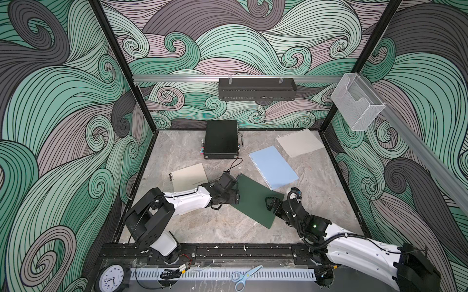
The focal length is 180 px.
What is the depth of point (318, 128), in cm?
127.5
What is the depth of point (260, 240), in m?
0.794
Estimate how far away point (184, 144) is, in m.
1.163
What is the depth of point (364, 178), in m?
0.903
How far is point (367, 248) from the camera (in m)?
0.490
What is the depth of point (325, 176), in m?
1.002
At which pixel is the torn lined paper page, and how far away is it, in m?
(297, 143), 1.165 m
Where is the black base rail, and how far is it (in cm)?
(299, 251), 75.2 cm
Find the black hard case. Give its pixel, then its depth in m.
(222, 136), 1.141 m
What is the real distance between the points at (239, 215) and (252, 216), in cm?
5.9
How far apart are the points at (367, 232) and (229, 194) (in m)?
0.685
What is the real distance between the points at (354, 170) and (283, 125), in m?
0.505
